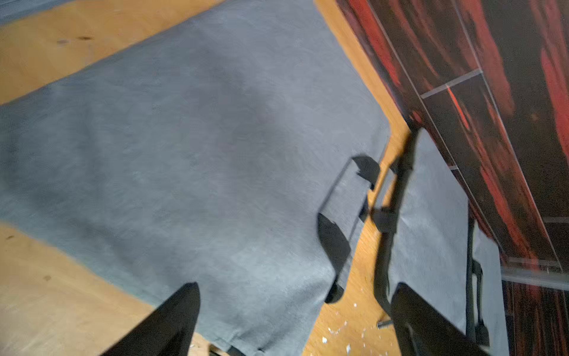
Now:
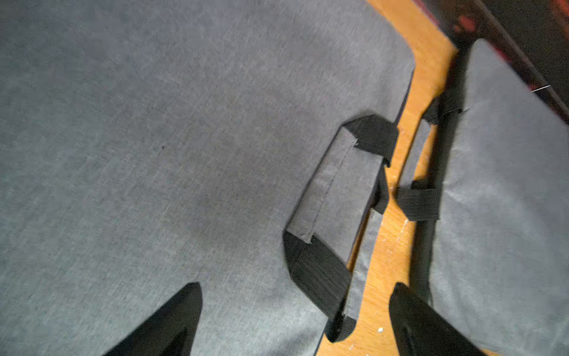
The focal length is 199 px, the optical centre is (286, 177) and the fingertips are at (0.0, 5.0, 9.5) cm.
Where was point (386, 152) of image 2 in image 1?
[372, 180]
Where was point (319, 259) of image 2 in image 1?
[336, 236]
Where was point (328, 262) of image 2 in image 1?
[340, 239]
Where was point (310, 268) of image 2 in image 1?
[331, 240]
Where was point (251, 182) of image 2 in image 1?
[305, 177]
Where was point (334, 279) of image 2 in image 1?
[342, 251]
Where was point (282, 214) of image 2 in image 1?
[318, 202]
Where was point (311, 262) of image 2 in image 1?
[332, 236]
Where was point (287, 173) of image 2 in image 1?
[322, 178]
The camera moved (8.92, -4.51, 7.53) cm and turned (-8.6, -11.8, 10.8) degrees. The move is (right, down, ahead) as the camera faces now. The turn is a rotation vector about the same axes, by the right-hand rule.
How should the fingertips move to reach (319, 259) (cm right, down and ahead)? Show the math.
In image 1: (336, 236)
Lens distortion: small
With the camera's turn undone = (336, 236) rotated by (8.6, 11.8, -10.8) degrees = (388, 193)
Disparity in x = 388 - 319 = 69 px
Pixels from centre = 388 - 286 = 102 px
Depth = (focal length * move right - pixels from centre * move ahead) / disparity = (199 * 8.92 - 102 * 7.53) / 69 = (1775.08 - 768.06) / 69 = 1007.02 / 69 = 14.6 cm
Right of the camera: about 2.4 cm
Down from the camera: about 5.6 cm
Offset = (right, down, depth) - fingertips = (2.4, 5.6, 14.6) - (0.0, 5.0, 9.5) = (2.4, 0.6, 5.1) cm
Between the fingers? no
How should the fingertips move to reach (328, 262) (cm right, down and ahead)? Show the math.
In image 1: (340, 239)
Lens distortion: small
With the camera's turn undone = (340, 239) rotated by (8.6, 11.8, -10.8) degrees = (393, 196)
Disparity in y = 196 - 262 = -66 px
Pixels from centre = 196 - 177 = 19 px
Depth = (focal length * move down - pixels from centre * move ahead) / disparity = (199 * (-4.51) - 19 * 7.53) / (-66) = (-897.49 - 143.07) / (-66) = -1040.56 / (-66) = 15.8 cm
Right of the camera: about 3.3 cm
Down from the camera: about 6.3 cm
Offset = (right, down, depth) - fingertips = (3.3, 6.3, 15.8) - (0.0, 5.0, 9.5) = (3.3, 1.3, 6.3) cm
Between the fingers? no
